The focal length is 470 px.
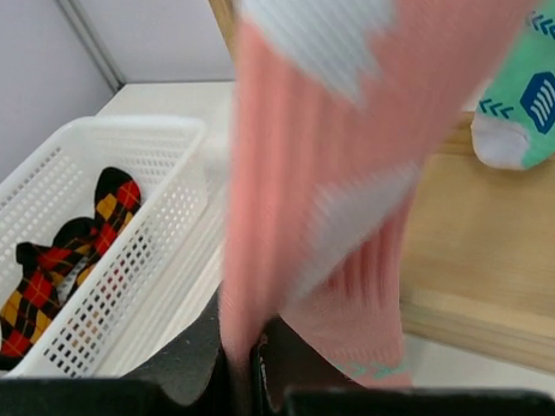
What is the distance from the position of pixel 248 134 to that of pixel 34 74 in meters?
0.918

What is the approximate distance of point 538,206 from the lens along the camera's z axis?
437 millimetres

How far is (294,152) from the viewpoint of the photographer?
0.266 feet

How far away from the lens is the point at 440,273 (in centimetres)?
41.8

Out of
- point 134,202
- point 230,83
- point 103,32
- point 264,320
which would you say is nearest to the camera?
point 264,320

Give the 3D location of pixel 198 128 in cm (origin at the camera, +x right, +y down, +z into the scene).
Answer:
(-8.9, -8.9, 52.9)

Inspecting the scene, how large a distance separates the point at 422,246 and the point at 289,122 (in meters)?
0.394

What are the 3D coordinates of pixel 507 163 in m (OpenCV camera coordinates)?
(0.211, -0.040, 0.441)

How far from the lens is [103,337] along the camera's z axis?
448 mm

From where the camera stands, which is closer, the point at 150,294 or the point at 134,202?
the point at 150,294

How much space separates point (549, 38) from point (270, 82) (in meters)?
0.389

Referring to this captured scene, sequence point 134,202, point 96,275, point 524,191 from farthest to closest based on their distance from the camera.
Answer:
point 134,202, point 524,191, point 96,275

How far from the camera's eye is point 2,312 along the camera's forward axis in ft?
1.731

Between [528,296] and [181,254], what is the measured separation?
35.1 cm

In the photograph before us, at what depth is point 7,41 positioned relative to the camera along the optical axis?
0.797m

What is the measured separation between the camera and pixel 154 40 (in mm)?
858

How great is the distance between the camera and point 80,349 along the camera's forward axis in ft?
1.376

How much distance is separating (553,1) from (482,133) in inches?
4.79

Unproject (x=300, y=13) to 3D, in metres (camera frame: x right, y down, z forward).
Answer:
(0.003, -0.029, 0.072)

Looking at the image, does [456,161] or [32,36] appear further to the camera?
[32,36]

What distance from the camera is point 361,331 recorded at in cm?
18.8

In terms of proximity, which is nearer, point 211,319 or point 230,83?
point 211,319

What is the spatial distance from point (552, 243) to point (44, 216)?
0.580m
